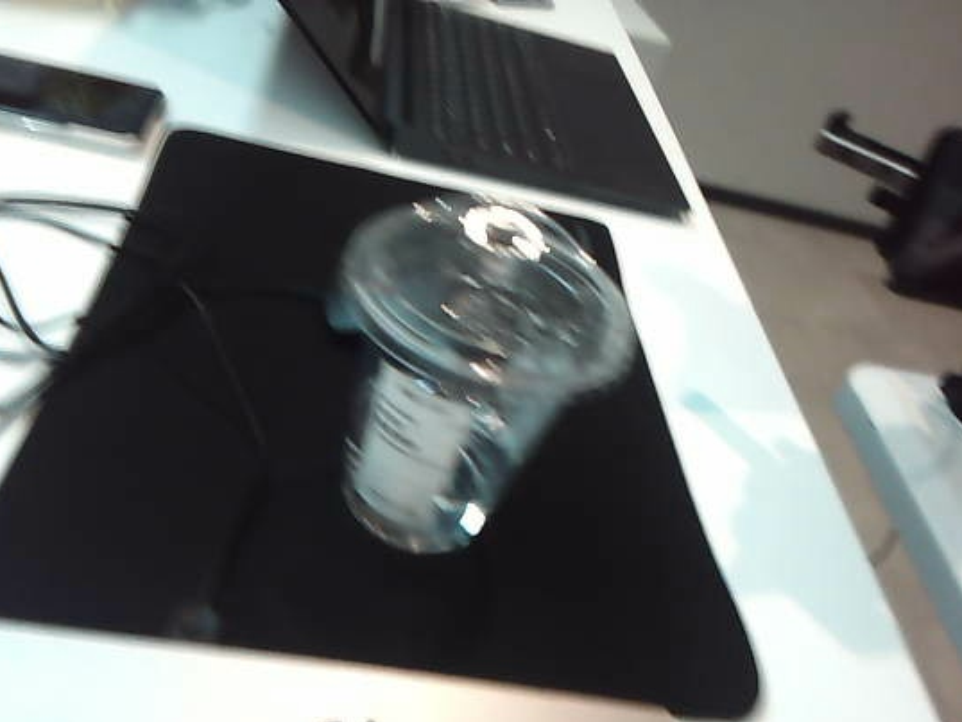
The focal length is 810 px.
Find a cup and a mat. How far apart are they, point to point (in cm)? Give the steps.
Cup: at (468, 375), depth ≈ 23.1 cm
Mat: at (110, 450), depth ≈ 30.4 cm
Gap across the image ≈ 13.2 cm
Depth gap = 30.4 - 23.1 = 7.3 cm
Total distance = sqrt(gap across the image^2 + depth gap^2) = sqrt(13.2^2 + 7.3^2) = 15.1 cm
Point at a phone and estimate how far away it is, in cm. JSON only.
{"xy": [0, 79], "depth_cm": 46.3}
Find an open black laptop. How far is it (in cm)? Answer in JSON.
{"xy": [502, 79], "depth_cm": 65.7}
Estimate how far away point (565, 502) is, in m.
0.347
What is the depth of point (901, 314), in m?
2.185
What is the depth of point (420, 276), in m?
0.250
